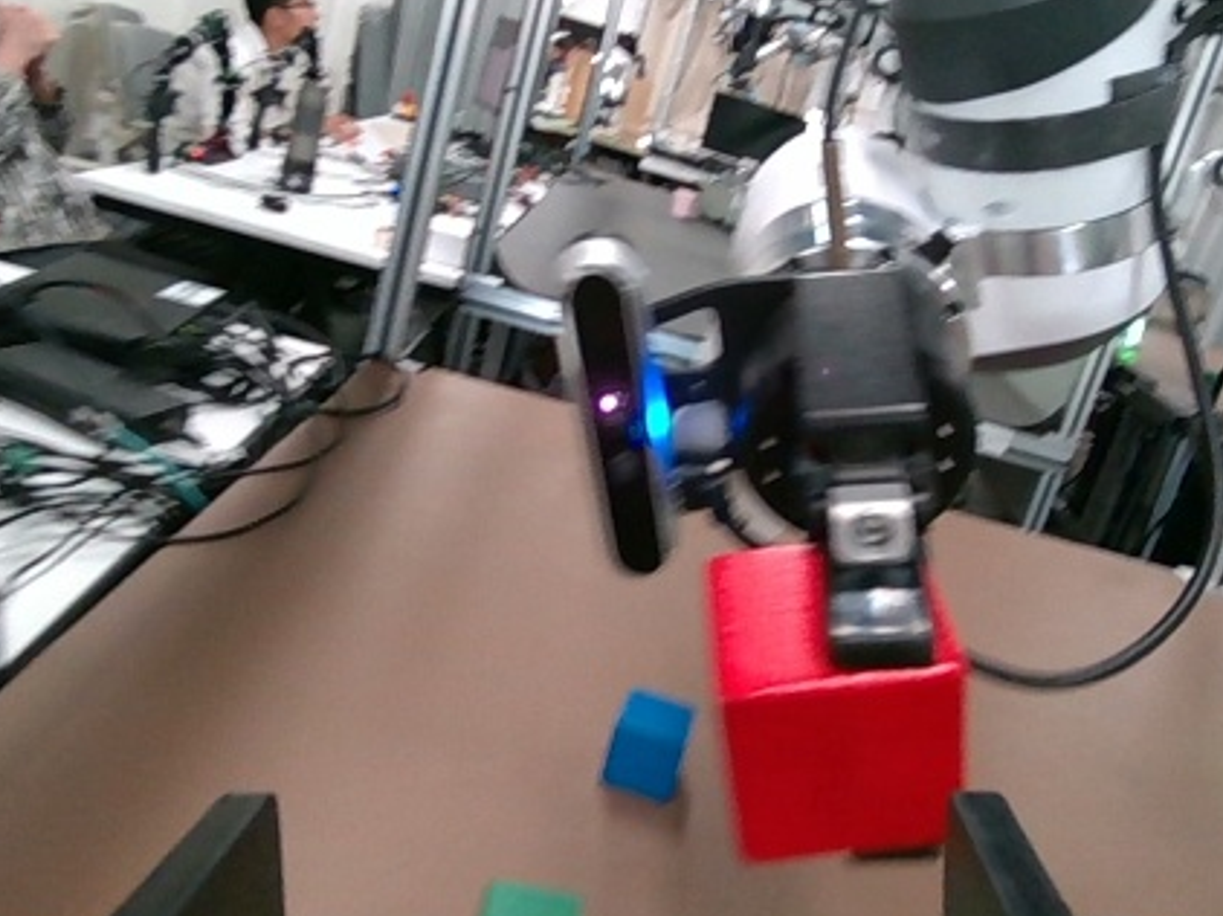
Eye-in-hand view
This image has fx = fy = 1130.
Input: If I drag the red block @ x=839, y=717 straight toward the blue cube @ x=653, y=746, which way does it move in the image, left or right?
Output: left
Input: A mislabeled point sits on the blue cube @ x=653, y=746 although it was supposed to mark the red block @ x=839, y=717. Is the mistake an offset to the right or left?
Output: left
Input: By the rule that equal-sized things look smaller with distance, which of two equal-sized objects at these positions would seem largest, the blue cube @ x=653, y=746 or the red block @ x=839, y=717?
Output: the red block
